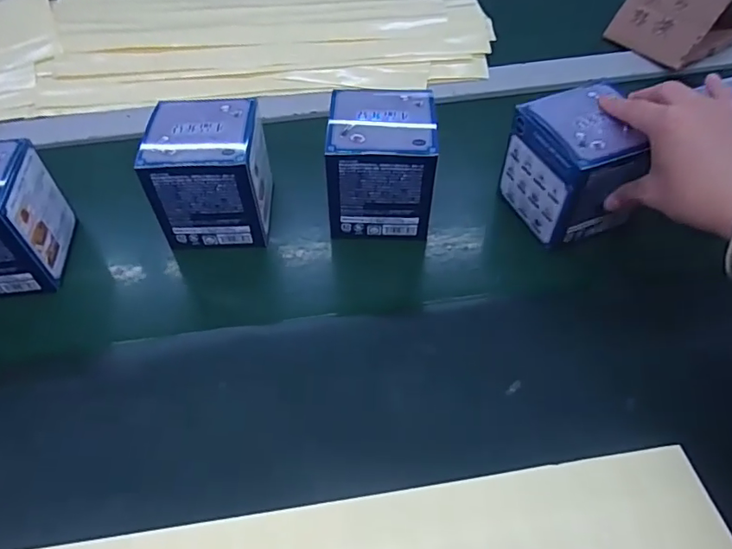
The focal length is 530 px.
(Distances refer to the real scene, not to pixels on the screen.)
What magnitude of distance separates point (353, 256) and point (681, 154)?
24.3 centimetres

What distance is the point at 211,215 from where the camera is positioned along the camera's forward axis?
1.350 ft

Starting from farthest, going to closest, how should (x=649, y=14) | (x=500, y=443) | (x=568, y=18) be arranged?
(x=568, y=18)
(x=649, y=14)
(x=500, y=443)

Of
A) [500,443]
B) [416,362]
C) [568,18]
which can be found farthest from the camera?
[568,18]

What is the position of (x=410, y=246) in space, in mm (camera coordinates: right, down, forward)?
(36, -23, 445)

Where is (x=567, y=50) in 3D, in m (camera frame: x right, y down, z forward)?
(0.232, -0.259, 0.619)

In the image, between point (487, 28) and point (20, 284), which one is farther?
point (487, 28)

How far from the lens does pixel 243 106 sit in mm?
410

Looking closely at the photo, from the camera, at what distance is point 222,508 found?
12.92 inches

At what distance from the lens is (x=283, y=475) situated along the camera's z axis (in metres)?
0.34

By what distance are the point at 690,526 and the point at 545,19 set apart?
0.56 m

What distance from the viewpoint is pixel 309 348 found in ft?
1.25

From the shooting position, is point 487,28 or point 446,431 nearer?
point 446,431

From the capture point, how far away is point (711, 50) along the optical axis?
0.58 m

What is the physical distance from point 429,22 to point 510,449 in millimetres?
474

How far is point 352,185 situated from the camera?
401 mm

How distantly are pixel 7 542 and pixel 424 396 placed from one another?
0.27m

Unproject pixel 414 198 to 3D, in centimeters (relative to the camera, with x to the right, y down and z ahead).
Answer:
(3.7, -5.9, 40.9)

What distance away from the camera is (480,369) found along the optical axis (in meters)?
0.38

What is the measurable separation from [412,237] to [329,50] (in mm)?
278

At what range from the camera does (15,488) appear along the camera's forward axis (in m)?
0.33

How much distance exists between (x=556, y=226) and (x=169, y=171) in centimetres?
29.4

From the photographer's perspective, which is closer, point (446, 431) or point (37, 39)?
point (446, 431)
